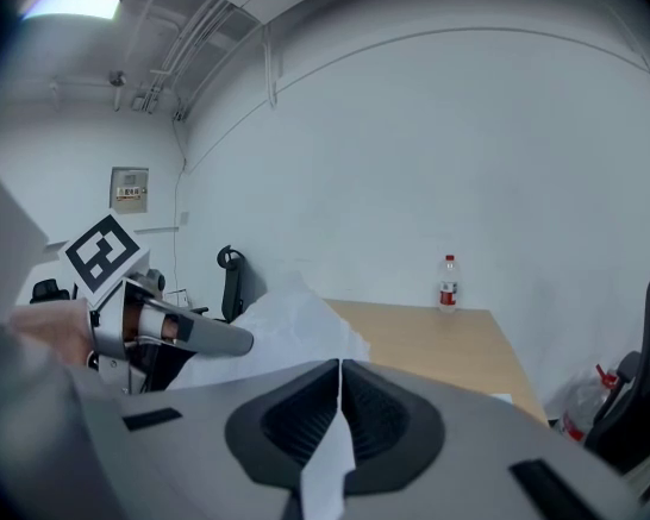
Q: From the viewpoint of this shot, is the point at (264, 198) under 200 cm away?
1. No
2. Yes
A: 2
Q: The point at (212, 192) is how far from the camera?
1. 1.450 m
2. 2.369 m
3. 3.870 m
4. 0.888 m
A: 1
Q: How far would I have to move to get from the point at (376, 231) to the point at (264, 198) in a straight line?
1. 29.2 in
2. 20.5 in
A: 1
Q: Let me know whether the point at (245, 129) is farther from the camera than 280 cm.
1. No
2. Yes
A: 1
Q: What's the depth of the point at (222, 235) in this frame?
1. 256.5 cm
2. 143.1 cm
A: 2
